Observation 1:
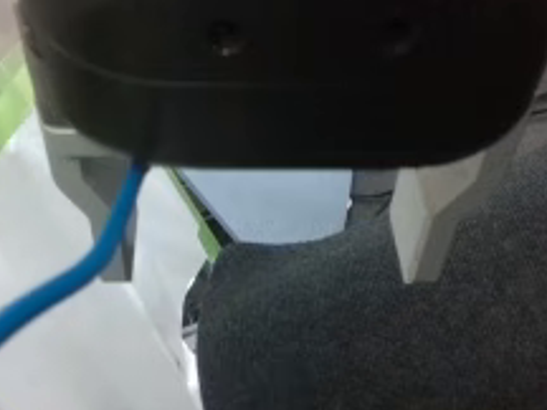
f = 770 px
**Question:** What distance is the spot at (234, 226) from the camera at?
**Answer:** 88.8 cm

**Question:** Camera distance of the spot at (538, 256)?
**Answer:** 66.3 cm

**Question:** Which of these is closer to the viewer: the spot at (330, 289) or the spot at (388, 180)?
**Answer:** The spot at (330, 289)

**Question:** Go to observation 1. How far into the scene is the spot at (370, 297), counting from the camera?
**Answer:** 69.8 cm

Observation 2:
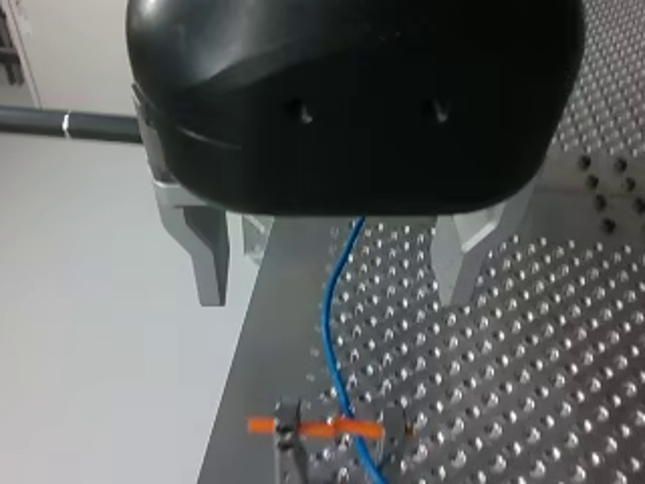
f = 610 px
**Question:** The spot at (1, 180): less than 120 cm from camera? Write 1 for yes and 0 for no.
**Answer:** 0

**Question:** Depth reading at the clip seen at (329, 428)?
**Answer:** 15.1 cm

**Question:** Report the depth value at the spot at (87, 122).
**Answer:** 65.5 cm

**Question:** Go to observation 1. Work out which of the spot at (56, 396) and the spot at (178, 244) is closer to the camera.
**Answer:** The spot at (56, 396)

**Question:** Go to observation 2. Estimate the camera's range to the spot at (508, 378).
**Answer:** 36.8 cm

